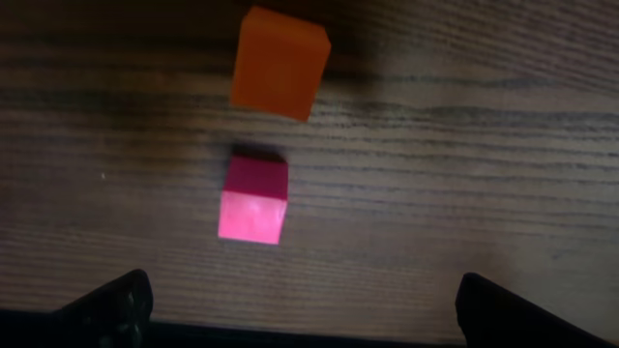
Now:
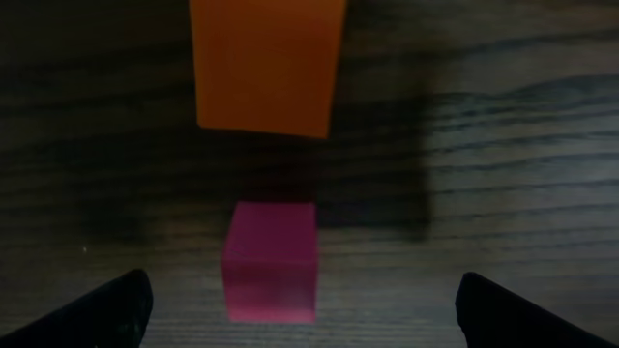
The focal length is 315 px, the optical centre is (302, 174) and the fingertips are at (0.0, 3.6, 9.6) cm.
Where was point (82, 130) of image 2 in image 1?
[125, 86]
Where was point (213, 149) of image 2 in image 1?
[222, 115]
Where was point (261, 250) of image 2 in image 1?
[250, 190]
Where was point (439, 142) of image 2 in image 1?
[379, 134]
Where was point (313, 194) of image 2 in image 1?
[287, 157]
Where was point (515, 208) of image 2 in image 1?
[424, 187]
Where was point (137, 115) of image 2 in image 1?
[171, 82]
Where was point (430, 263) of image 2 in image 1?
[362, 219]
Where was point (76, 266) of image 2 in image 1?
[95, 188]
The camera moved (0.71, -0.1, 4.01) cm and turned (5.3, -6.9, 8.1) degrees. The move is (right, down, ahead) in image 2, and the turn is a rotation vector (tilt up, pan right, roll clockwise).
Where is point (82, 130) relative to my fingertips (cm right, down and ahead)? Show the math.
In image 1: (125, 86)
Lens distortion: small
Corrected for the turn = (125, 86) rotated by (-5.3, 6.9, -8.1) degrees = (167, 142)
Disparity in x = 167 - 82 = 85 px
Pixels from centre = 167 - 302 = -135 px
Depth = (focal length * move right - pixels from centre * move ahead) / disparity = (315 * 0.71 - (-135) * 4.01) / 85 = (223.65 - (-541.35)) / 85 = 765 / 85 = 9.0 cm
Right of the camera = (x - centre x) * depth / focal length = (82 - 302) * 9.0 / 315 = -6.3 cm
Down from the camera = (y - centre y) * depth / focal length = (130 - 174) * 9.0 / 315 = -1.3 cm
From the fingertips = (right, down, depth) - fingertips = (-6.3, -1.3, 9.0) - (0.0, 3.6, 9.6) = (-6.3, -4.9, -0.6) cm
Between the fingers? no
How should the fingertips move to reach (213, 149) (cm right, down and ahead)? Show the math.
In image 1: (222, 115)
Lens distortion: small
Corrected for the turn = (222, 115) rotated by (-5.3, 6.9, -8.1) degrees = (257, 154)
Disparity in x = 257 - 213 = 44 px
Pixels from centre = 257 - 302 = -45 px
Depth = (focal length * move right - pixels from centre * move ahead) / disparity = (315 * 0.71 - (-45) * 4.01) / 44 = (223.65 - (-180.45)) / 44 = 404.1 / 44 = 9.2 cm
Right of the camera = (x - centre x) * depth / focal length = (213 - 302) * 9.2 / 315 = -2.6 cm
Down from the camera = (y - centre y) * depth / focal length = (149 - 174) * 9.2 / 315 = -0.7 cm
From the fingertips = (right, down, depth) - fingertips = (-2.6, -0.7, 9.2) - (0.0, 3.6, 9.6) = (-2.6, -4.3, -0.4) cm
Between the fingers? no
